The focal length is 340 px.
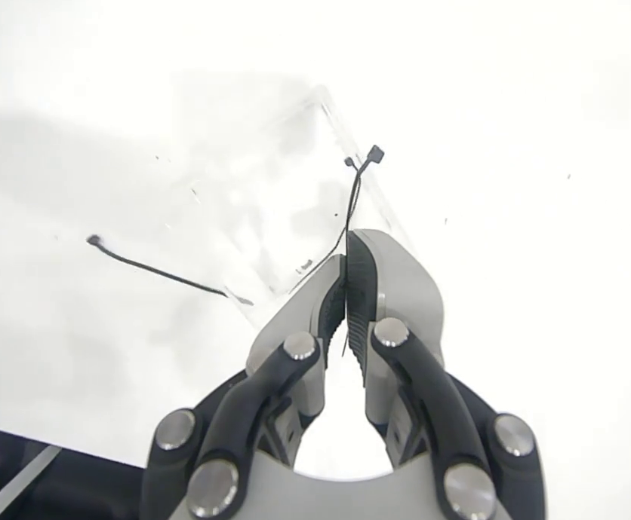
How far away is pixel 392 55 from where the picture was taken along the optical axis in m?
0.164

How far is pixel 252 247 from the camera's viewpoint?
0.205m

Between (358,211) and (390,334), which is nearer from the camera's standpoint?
(390,334)

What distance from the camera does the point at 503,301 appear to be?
22.2cm

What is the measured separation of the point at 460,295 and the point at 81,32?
0.814 ft

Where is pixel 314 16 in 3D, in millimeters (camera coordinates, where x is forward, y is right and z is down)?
(158, 0, -117)

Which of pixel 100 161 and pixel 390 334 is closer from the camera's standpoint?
pixel 390 334

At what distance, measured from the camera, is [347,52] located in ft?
0.537

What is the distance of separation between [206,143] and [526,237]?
0.652 feet

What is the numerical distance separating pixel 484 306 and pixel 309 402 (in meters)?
0.185

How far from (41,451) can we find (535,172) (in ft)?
2.865

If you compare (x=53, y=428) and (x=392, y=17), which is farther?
(x=53, y=428)

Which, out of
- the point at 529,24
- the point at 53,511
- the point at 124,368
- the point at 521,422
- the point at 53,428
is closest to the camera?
the point at 521,422

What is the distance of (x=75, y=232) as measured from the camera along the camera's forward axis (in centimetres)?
20.1

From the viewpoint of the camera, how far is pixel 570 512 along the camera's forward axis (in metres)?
0.318

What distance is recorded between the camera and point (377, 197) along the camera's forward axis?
19.3 cm

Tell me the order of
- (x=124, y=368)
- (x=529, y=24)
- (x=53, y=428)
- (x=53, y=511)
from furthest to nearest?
(x=53, y=511) → (x=53, y=428) → (x=124, y=368) → (x=529, y=24)

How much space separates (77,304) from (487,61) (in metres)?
0.273

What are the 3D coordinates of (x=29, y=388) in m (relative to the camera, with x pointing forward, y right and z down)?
(0.246, -0.188, 0.085)

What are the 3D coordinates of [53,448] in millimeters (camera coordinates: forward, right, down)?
(646, -453, 329)

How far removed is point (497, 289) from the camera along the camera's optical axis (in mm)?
218

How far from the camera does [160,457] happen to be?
70 mm

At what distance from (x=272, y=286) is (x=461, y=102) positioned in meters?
0.152
